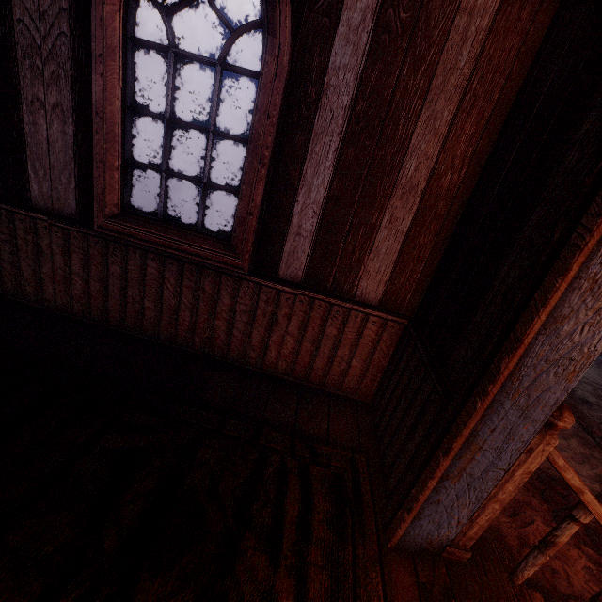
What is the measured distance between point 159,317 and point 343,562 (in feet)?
6.89

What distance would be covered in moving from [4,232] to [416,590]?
3.64 metres

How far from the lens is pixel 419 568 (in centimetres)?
242

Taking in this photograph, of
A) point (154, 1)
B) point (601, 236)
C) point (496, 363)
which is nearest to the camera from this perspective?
point (601, 236)

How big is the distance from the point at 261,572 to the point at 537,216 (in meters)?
1.97

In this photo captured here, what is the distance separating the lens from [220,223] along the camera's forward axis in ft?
31.9

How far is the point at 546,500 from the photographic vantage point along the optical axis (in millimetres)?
3355

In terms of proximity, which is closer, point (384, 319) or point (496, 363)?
point (496, 363)

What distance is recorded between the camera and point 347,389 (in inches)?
103

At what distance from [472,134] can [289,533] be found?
2478 mm

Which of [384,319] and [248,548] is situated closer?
[248,548]

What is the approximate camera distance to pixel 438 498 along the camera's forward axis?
1.45 m

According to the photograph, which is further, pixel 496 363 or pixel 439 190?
pixel 439 190

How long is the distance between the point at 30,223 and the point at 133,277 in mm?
867

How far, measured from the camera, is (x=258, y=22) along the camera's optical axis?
175cm

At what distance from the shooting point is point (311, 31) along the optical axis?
5.71 ft

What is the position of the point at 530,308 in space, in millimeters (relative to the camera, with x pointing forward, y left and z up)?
(1062, -808, -28)

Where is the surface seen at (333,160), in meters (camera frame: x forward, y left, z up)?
(1.98, -0.21, 0.92)

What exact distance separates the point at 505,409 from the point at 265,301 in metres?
1.66

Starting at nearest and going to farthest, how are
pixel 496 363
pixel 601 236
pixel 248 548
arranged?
pixel 601 236 → pixel 496 363 → pixel 248 548

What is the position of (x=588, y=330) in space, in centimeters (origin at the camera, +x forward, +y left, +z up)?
(106, -101, -10)

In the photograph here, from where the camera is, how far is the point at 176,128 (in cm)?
540

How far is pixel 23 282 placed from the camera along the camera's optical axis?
101 inches
